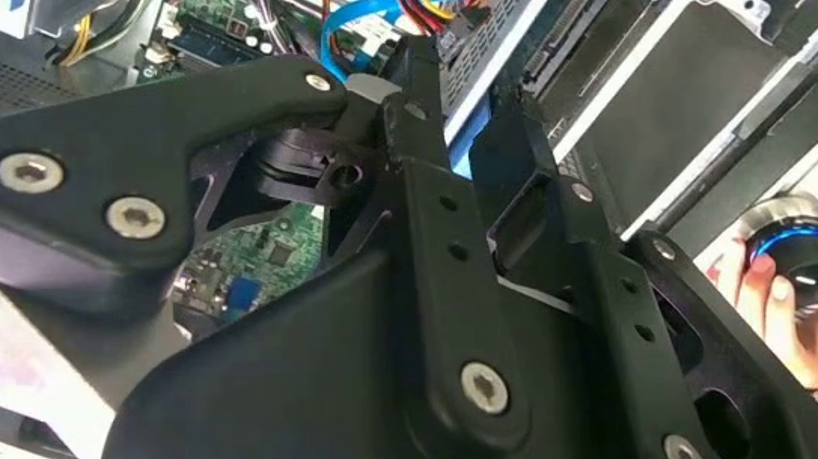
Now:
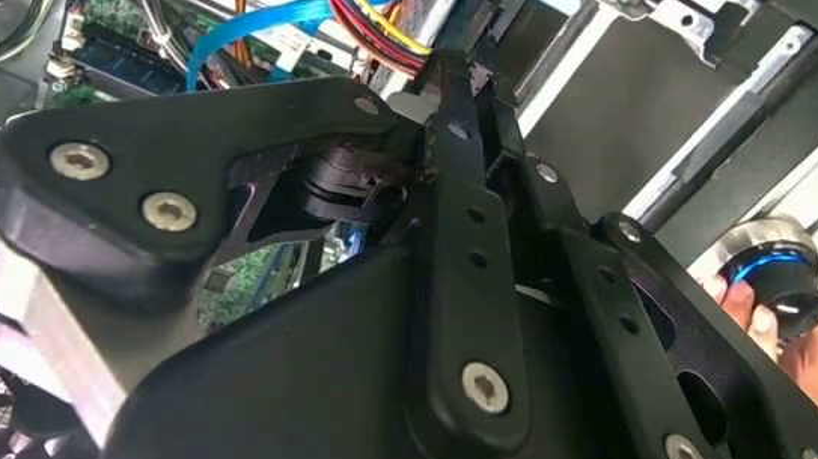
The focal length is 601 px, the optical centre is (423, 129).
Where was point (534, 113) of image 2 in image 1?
[616, 83]
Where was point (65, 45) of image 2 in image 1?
[165, 34]
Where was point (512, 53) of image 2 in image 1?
[601, 32]
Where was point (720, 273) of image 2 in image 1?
[745, 243]
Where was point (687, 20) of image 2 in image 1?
[749, 4]
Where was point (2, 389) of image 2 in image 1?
hidden
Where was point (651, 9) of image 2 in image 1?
out of view
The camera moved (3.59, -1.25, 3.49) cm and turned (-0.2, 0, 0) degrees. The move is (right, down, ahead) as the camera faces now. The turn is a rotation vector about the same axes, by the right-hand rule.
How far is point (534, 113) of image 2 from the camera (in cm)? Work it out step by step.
Match in image 1: (616, 83)
Lens distortion: small
With the camera's turn undone = (616, 83) rotated by (0.2, 0, 0) degrees = (616, 81)
Disparity in x = 616 - 534 = 82 px
Pixels from centre = 616 - 423 = 193 px
Depth = (focal length * move right - pixels from centre * move ahead) / disparity = (601 * 3.59 - 193 * 3.49) / 82 = (2157.59 - 673.57) / 82 = 1484.02 / 82 = 18.1 cm
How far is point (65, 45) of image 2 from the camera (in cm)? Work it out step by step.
Match in image 1: (165, 34)
Lens distortion: small
With the camera's turn undone = (165, 34) rotated by (0.2, 0, 0) degrees = (165, 32)
Disparity in x = 165 - 65 = 100 px
Pixels from centre = 165 - 423 = -258 px
Depth = (focal length * move right - pixels from centre * move ahead) / disparity = (601 * 3.59 - (-258) * 3.49) / 100 = (2157.59 - (-900.42)) / 100 = 3058.01 / 100 = 30.6 cm
